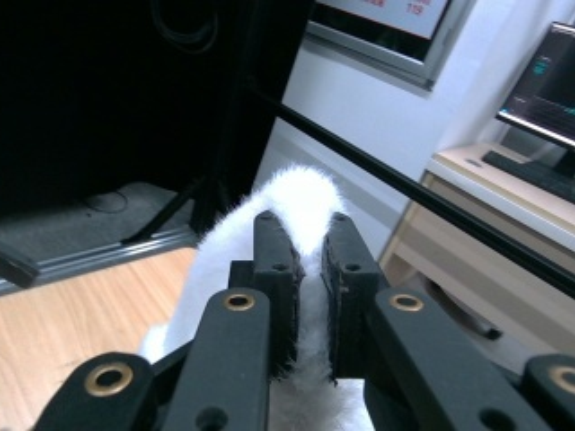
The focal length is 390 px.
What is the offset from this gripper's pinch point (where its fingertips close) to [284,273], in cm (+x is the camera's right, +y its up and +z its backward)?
(-0.3, -0.5, 3.3)

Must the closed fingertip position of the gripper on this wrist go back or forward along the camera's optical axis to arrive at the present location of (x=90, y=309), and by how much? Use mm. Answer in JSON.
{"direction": "forward", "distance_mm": 441}

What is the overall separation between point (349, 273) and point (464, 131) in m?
1.489

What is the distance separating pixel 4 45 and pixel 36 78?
12.7 centimetres

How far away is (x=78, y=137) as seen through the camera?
143.4 centimetres

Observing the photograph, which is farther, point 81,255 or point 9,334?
point 81,255

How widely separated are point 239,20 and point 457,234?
1.032m

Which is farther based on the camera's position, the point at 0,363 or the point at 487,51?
the point at 487,51

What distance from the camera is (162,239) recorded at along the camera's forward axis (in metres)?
1.693

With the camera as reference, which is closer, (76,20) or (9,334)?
(9,334)

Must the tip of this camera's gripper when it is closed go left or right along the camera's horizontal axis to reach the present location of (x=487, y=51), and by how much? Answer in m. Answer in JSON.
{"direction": "right", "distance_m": 0.567}

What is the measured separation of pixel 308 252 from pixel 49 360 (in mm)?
514

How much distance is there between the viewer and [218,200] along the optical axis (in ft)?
5.521

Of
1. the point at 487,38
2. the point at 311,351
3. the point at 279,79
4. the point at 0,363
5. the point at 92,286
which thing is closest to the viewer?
the point at 311,351

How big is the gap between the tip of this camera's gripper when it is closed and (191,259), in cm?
63.0

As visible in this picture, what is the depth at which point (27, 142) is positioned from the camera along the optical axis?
1.321 metres

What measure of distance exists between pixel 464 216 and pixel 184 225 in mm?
1308

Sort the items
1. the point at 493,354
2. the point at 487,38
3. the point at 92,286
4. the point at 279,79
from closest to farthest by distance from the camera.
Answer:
the point at 92,286 → the point at 487,38 → the point at 279,79 → the point at 493,354

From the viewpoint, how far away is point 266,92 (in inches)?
55.20

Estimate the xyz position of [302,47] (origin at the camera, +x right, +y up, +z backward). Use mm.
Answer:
(59, 669, -1556)

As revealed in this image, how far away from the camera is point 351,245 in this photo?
0.300 feet

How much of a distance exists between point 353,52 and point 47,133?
3.722ft

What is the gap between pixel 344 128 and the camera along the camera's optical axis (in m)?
1.510

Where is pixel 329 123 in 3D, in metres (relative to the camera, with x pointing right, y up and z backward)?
(0.165, 0.365, -1.551)

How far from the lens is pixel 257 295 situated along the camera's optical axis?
7.2 cm

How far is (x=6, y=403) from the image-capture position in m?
0.420

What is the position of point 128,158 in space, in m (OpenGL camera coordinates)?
(-0.684, 0.243, -1.642)
